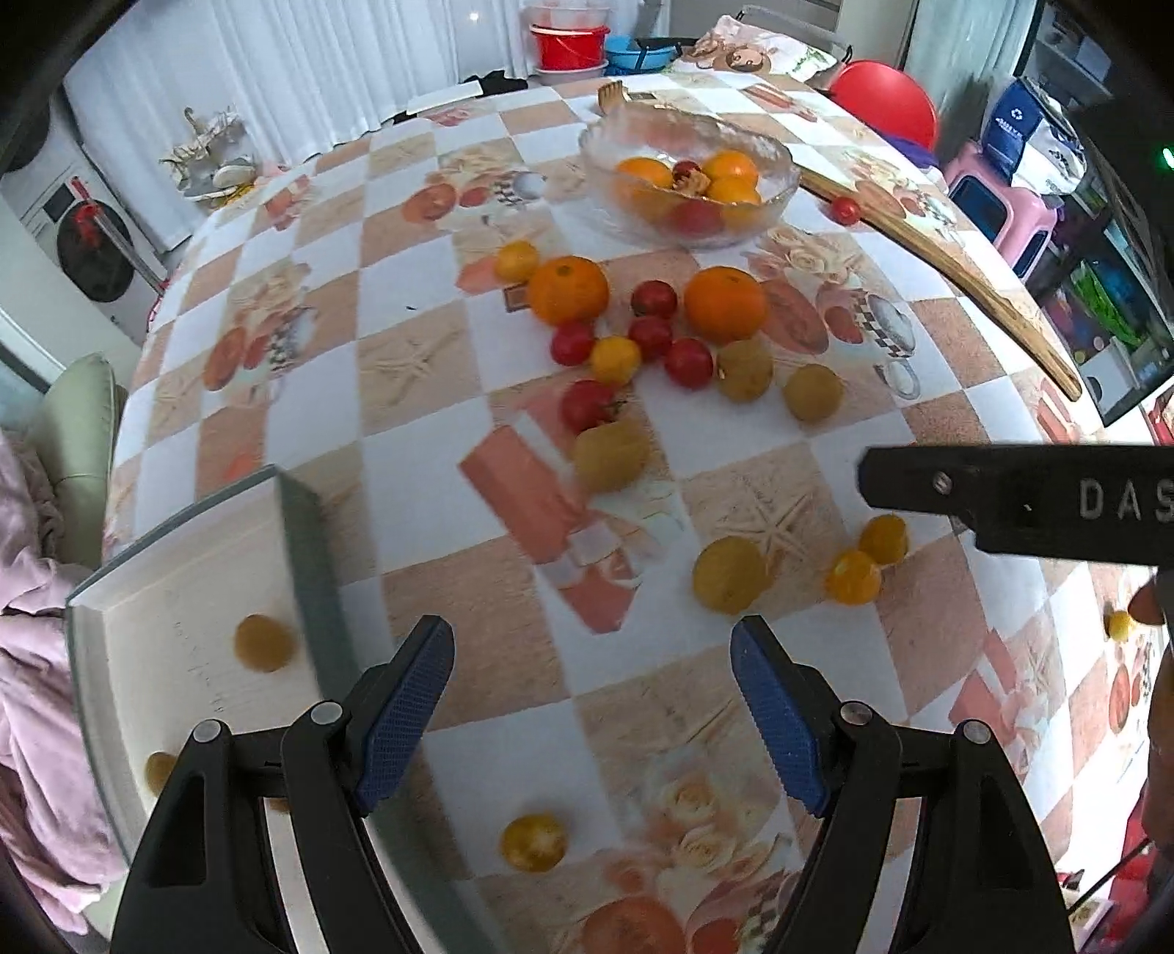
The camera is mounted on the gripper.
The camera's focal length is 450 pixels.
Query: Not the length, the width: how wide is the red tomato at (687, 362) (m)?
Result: 0.021 metres.
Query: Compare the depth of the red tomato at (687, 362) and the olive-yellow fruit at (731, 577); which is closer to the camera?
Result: The olive-yellow fruit.
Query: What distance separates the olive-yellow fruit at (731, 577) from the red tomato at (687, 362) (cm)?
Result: 9.0 centimetres.
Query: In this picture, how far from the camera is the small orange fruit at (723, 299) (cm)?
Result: 17.6 centimetres.
